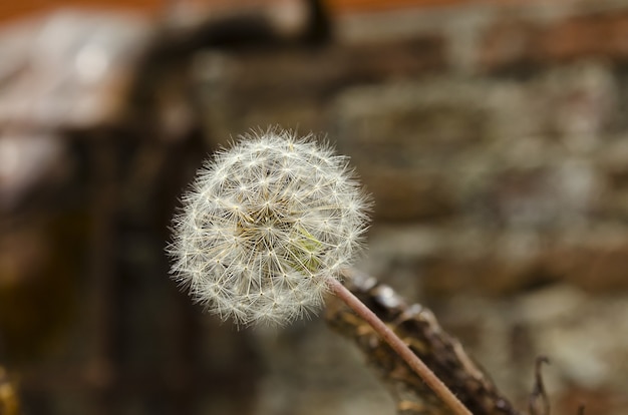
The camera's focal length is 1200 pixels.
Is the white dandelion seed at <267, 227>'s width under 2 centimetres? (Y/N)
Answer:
N
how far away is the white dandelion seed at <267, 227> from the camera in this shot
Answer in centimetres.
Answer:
23.6 centimetres
